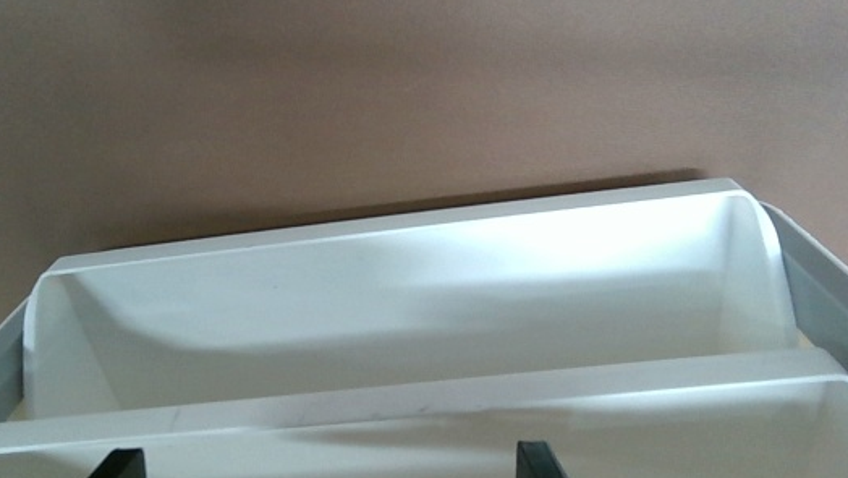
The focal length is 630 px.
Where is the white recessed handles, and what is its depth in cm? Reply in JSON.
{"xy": [402, 295], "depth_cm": 22.9}
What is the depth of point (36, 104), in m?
0.23
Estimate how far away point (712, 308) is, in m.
0.22
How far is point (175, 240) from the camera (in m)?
0.25
